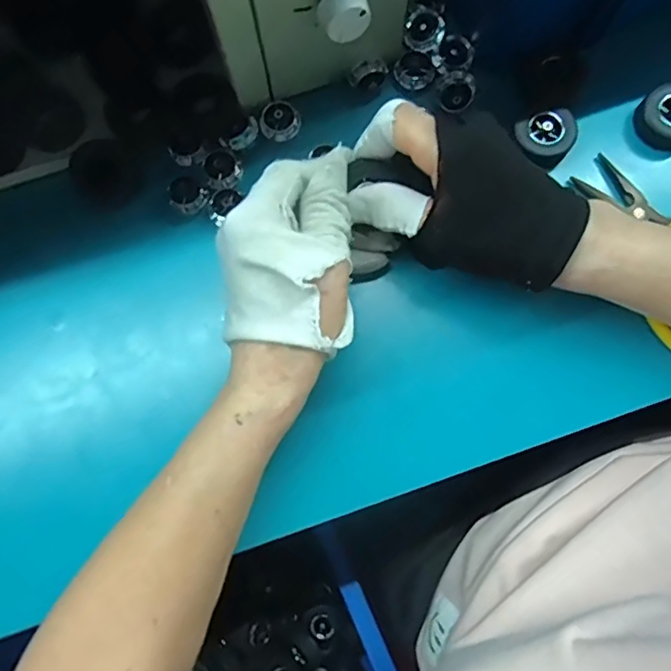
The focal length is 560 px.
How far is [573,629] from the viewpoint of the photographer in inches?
10.05

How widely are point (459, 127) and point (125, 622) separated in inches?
10.71

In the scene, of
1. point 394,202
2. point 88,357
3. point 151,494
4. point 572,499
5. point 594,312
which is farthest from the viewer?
point 88,357

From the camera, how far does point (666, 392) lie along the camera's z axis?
1.061 ft

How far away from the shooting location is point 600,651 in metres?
0.238

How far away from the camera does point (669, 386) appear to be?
0.323 metres

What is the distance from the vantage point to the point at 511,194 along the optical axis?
0.936 ft

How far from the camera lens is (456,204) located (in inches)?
11.11

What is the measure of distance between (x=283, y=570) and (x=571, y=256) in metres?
0.374

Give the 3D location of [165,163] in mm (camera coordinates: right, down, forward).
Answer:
(-102, -103, 337)

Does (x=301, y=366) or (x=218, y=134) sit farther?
(x=218, y=134)

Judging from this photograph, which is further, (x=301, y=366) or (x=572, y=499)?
(x=572, y=499)

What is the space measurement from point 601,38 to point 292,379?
0.279 metres

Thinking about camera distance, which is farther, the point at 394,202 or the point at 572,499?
the point at 572,499

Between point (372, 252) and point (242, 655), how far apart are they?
37.8 centimetres

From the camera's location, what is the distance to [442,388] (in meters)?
0.341

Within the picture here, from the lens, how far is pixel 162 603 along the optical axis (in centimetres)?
25.0

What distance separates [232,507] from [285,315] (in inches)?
3.66

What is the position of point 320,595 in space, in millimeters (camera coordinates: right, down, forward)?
(-14, 236, 512)

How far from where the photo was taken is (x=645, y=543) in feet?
1.018

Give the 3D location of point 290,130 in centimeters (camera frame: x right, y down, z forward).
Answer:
(-2.8, -12.7, 35.1)

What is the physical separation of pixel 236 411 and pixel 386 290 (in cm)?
12.9

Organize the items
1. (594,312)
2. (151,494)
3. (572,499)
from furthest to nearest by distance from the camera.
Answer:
(572,499)
(594,312)
(151,494)
